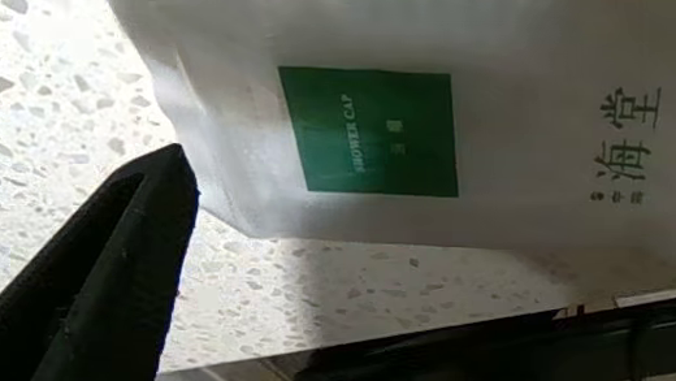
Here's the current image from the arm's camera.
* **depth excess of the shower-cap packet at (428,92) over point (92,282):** 3.6 centimeters.
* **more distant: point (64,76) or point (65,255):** Point (64,76).
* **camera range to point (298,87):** 14.3 centimeters.
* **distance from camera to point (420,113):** 14.1 centimeters.
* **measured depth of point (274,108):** 14.8 centimeters.
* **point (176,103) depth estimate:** 15.6 centimeters.
